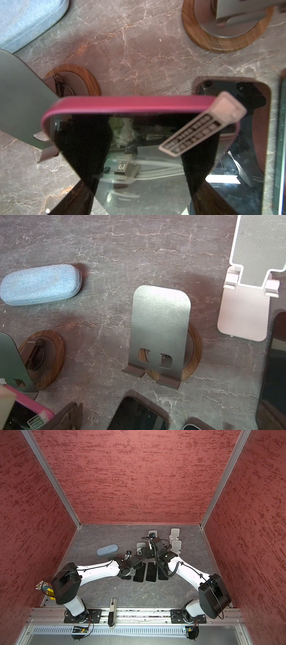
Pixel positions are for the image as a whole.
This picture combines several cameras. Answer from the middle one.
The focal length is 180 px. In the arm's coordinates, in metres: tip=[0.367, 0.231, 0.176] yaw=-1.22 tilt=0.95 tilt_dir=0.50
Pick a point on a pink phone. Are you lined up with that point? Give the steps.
Pink phone: at (30, 409)
Going straight down, the gripper lands at: (189, 409)
Gap right in the image ≈ -0.132 m
Gap up in the image ≈ 0.003 m
Image right, in the arm's axes = (cos(yaw), sin(yaw)) = (cos(-1.22), sin(-1.22)) = (0.344, -0.939)
Image up, in the arm's axes = (-sin(yaw), cos(yaw)) = (0.939, 0.344)
Move = gap right × image right + gap up × image up = -0.132 × (0.344, -0.939) + 0.003 × (0.939, 0.344) = (-0.043, 0.125) m
Target = tip + move = (0.367, 0.231) + (-0.043, 0.125) = (0.324, 0.356) m
Distance to move = √((-0.043)² + 0.125²) = 0.132 m
Lined up (within 0.02 m)? 0.132 ≥ 0.02, so no
